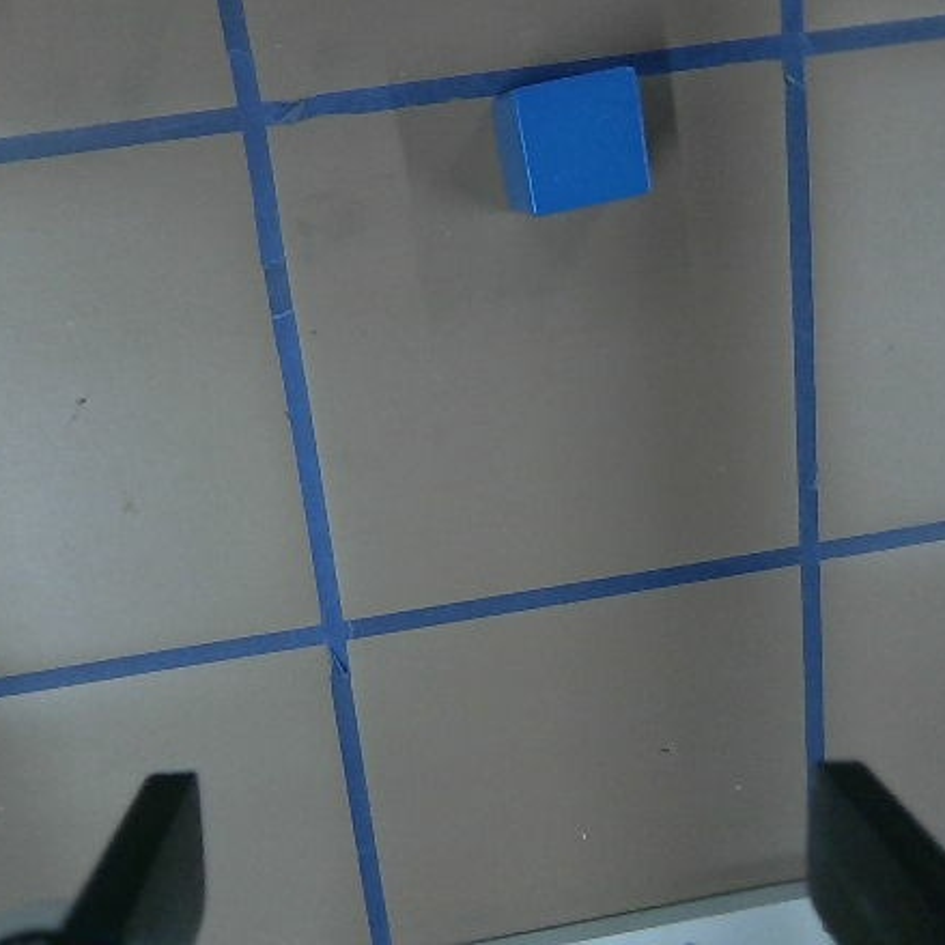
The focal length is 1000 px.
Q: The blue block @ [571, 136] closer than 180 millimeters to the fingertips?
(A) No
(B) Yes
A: A
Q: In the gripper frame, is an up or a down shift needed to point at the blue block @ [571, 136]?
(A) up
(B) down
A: A
